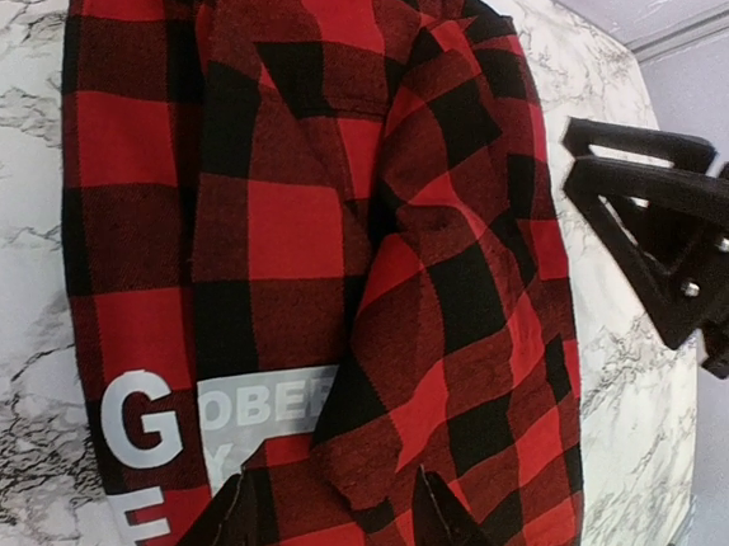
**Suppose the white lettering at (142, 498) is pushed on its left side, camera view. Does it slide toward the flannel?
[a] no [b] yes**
[b] yes

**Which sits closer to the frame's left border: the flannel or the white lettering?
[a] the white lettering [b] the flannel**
[a] the white lettering

